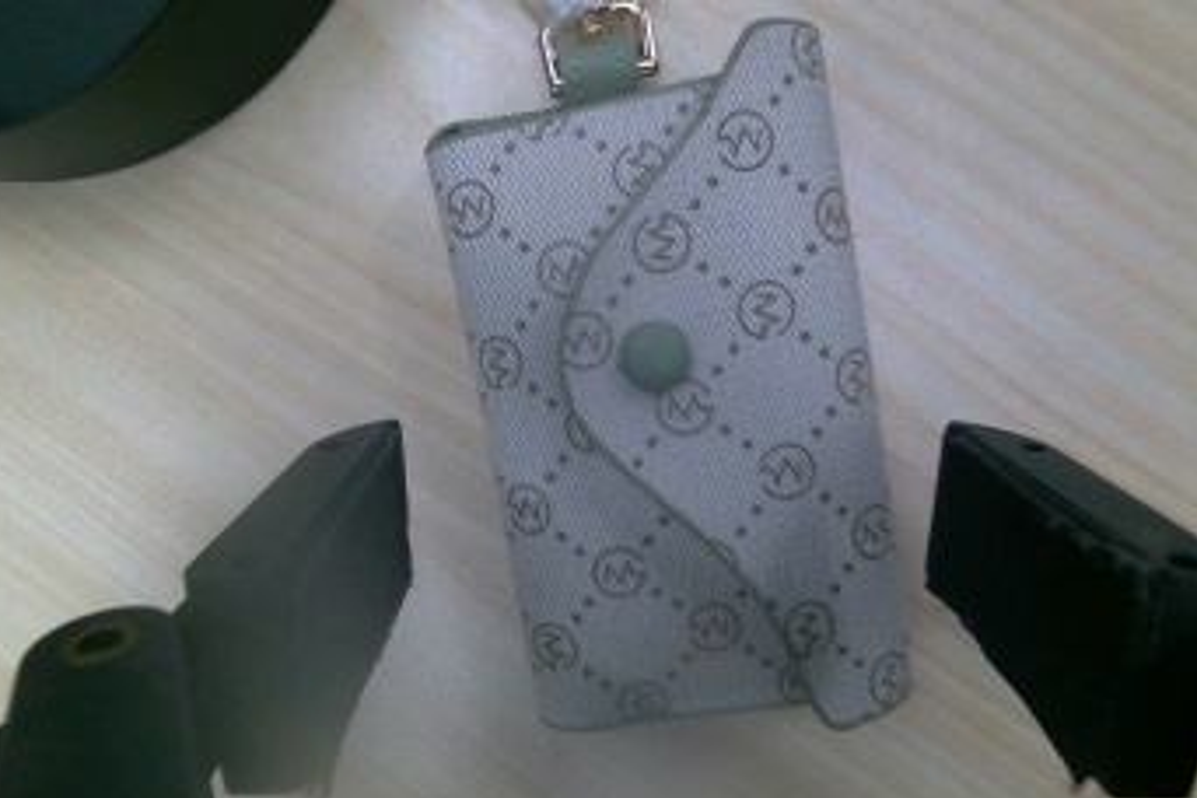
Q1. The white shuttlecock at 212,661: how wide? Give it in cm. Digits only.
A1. Not in the image.

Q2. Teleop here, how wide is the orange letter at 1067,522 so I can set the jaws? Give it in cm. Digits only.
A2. Orange letter not visible.

Q3. How wide does the grey key pouch at 673,351 measure? Give it in cm. Digits only.
A3. 6.0

